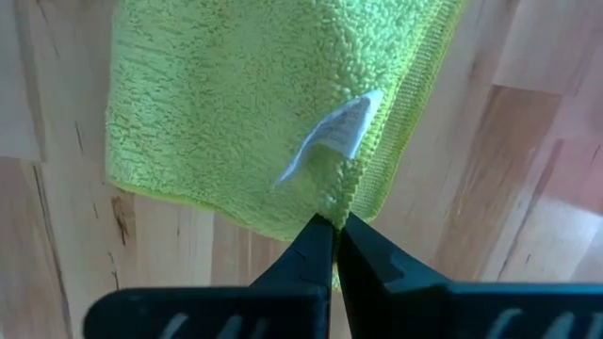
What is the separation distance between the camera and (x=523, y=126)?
158mm

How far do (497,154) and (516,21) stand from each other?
6.6 cm

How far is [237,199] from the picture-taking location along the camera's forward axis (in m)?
0.143

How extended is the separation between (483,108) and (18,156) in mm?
244

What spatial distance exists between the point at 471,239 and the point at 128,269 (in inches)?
8.16

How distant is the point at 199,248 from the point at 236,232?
0.025m

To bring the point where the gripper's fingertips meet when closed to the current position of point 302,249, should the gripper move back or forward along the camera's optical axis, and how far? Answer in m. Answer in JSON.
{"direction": "back", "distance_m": 0.035}

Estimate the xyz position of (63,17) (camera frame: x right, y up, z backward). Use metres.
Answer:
(-0.110, 0.070, -0.138)

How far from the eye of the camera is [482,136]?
0.524ft

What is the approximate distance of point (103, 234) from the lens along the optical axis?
0.176 metres

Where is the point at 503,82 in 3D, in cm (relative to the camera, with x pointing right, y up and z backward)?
(9.9, 4.4, -15.1)

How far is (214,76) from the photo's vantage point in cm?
13.2

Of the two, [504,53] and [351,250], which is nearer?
[351,250]

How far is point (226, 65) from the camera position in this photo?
13.0 centimetres

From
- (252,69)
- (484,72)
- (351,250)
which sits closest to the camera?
(351,250)

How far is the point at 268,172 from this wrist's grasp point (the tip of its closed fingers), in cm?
4.1

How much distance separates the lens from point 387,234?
179 millimetres

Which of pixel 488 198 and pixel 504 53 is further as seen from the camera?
pixel 488 198

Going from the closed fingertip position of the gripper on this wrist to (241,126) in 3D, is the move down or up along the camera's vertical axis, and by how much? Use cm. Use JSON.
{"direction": "up", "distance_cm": 3.8}

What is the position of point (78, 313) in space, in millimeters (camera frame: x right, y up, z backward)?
(-145, -92, -195)

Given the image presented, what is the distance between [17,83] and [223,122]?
0.107 metres

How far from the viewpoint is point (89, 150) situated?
15.9 cm

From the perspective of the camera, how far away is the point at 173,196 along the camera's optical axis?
5.76 inches

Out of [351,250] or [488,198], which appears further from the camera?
[488,198]

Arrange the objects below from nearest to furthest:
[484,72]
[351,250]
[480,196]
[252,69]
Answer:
[351,250] → [252,69] → [484,72] → [480,196]

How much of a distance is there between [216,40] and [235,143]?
1.74 inches

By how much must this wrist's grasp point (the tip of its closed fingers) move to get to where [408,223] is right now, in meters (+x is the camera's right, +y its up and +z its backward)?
(0.050, -0.012, -0.067)
